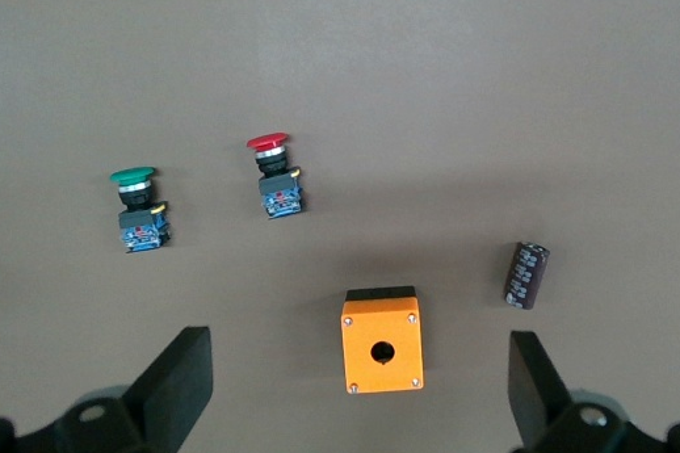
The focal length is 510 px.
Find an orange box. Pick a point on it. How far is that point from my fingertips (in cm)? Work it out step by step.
Where the fingertips would meet: at (365, 343), depth ~ 16.4 cm
Orange box: at (382, 319), depth ~ 46.9 cm
Forward = object depth - fingertip depth = 46.9 - 16.4 = 30.5 cm
Right of the fingertips ~ -0.4 cm
Down from the fingertips ~ 8.9 cm
Total distance = sqrt(forward**2 + right**2 + down**2) = sqrt(30.5**2 + (-0.4)**2 + 8.9**2) = 31.8 cm
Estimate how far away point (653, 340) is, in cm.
54.1
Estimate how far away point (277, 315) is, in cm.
52.8
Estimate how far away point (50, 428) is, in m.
0.106
